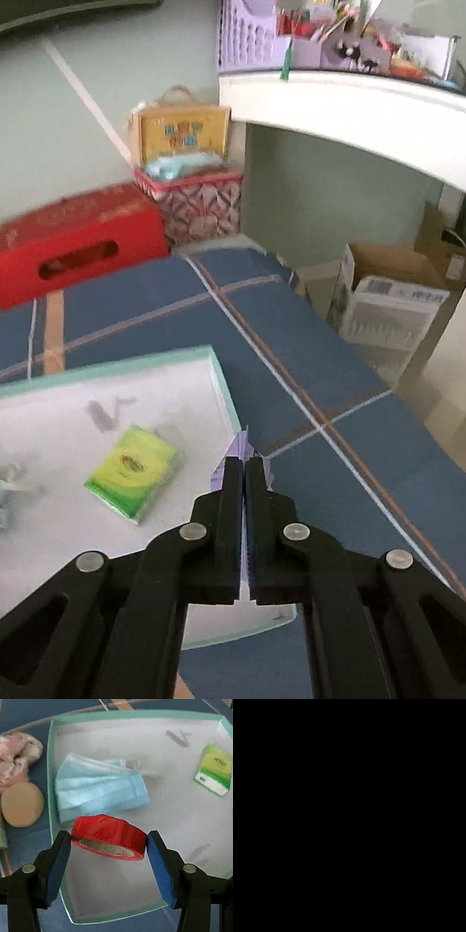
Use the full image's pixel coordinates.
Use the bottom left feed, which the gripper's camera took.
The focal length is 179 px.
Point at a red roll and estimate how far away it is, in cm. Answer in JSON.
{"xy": [105, 829], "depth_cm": 10.7}
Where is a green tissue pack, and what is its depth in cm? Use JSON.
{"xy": [215, 769], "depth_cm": 19.5}
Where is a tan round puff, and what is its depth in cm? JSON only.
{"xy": [22, 804], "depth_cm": 17.2}
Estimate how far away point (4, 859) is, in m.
0.154
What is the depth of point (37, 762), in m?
0.216
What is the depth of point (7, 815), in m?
0.166
